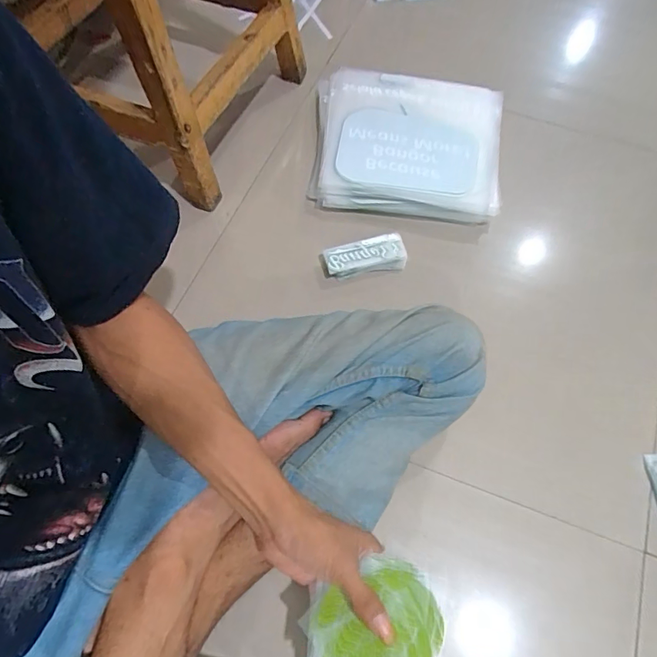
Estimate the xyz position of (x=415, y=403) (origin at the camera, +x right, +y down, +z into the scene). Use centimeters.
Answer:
(8.5, 7.3, 43.4)

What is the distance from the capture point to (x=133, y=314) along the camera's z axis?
1.222 ft

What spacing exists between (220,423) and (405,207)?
1.351ft

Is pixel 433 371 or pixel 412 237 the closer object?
pixel 433 371

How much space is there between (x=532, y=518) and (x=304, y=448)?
0.263 m

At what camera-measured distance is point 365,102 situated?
2.396ft

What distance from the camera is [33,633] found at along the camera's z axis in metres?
0.292

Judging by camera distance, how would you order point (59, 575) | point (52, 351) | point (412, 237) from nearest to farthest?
point (52, 351), point (59, 575), point (412, 237)

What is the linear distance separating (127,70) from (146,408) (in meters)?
0.721

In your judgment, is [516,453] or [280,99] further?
[280,99]

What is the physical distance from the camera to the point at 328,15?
3.503ft

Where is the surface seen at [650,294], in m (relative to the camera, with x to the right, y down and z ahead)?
(0.445, -0.047, 0.605)

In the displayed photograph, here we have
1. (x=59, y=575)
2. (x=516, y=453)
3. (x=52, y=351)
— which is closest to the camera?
(x=52, y=351)

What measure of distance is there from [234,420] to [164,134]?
380 mm

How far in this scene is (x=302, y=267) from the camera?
0.613 m

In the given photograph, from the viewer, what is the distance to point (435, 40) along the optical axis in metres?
1.108

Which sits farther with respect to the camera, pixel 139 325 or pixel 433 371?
pixel 433 371

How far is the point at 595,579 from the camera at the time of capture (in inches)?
17.86

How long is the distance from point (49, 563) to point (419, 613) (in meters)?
0.277

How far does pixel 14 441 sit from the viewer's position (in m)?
0.292

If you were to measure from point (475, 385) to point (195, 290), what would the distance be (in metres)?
0.386

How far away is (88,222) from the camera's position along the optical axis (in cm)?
29.8

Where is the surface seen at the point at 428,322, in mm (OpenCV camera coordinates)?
(102, -6, 451)
